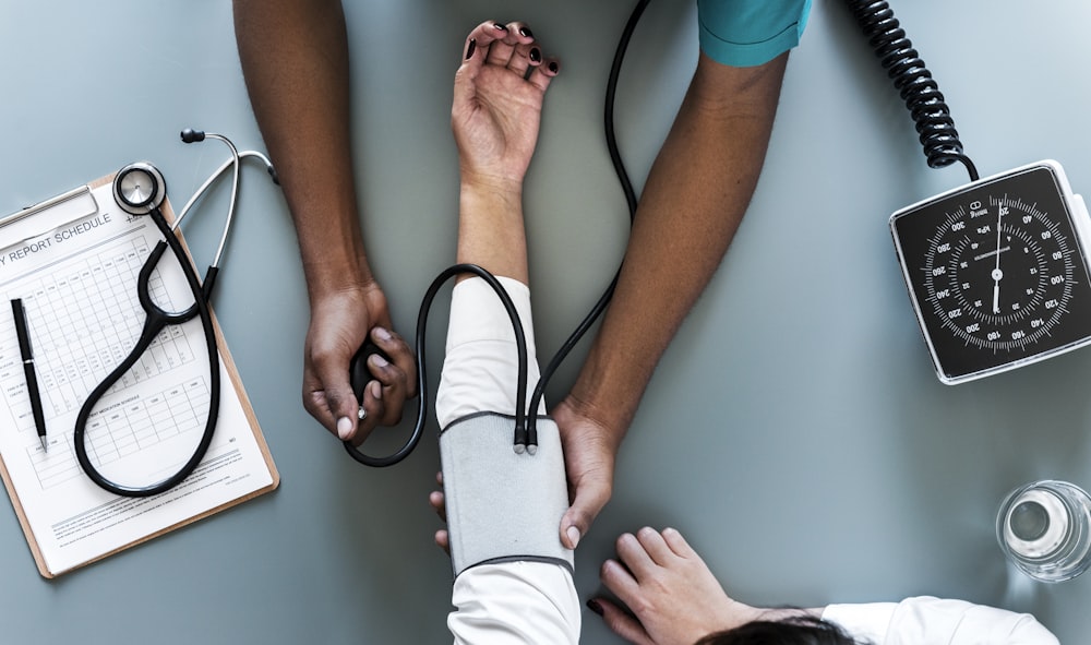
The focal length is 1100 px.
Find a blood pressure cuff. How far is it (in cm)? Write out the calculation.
Position in the image: (503, 493)
Endpoints: (481, 413), (520, 559)
Span in pixels = √((520 − 481)² + (559 − 413)²) = 151 px
Real span ≈ 12.7 cm
Distance = focal length × real span ÷ span in pixels = 1100 × 12.7 ÷ 151 = 92.5 cm
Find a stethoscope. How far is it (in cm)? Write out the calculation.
Position in the image: (146, 201)
Endpoints: (136, 496), (195, 132)
Span in pixels = √((195 − 136)² + (496 − 132)²) = 369 px
Real span ≈ 35.7 cm
Distance = focal length × real span ÷ span in pixels = 1100 × 35.7 ÷ 369 = 106.4 cm
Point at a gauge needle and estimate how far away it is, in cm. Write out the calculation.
Position in the image: (997, 267)
Endpoints: (996, 312), (998, 204)
Span in pixels = √((998 − 996)² + (312 − 204)²) = 108 px
Real span ≈ 9.9 cm
Distance = focal length × real span ÷ span in pixels = 1100 × 9.9 ÷ 108 = 100.8 cm
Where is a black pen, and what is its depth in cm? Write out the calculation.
Position in the image: (30, 368)
Endpoints: (15, 298), (45, 449)
Span in pixels = √((45 − 15)² + (449 − 298)²) = 154 px
Real span ≈ 14.9 cm
Distance = focal length × real span ÷ span in pixels = 1100 × 14.9 ÷ 154 = 106.4 cm
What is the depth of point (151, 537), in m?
1.078
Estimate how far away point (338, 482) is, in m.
1.083
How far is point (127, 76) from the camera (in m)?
1.101
